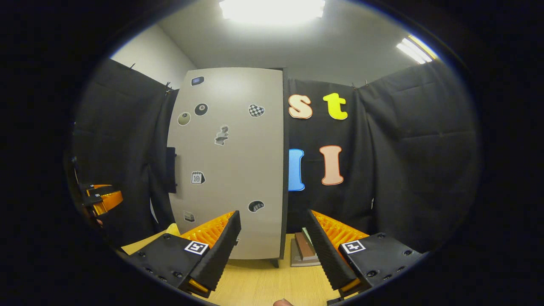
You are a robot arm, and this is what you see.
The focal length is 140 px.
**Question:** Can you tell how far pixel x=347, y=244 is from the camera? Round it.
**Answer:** Roughly 7 cm.

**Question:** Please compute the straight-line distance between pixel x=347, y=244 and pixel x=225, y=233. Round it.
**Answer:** I'd say 10 cm.

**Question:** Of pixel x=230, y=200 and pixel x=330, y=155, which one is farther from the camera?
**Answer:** My answer is pixel x=330, y=155.

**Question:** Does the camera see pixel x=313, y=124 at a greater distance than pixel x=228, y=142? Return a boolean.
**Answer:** true

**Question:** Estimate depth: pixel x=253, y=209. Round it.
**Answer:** Estimated at 37 cm.

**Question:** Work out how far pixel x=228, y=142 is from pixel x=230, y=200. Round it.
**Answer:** Approximately 19 cm.

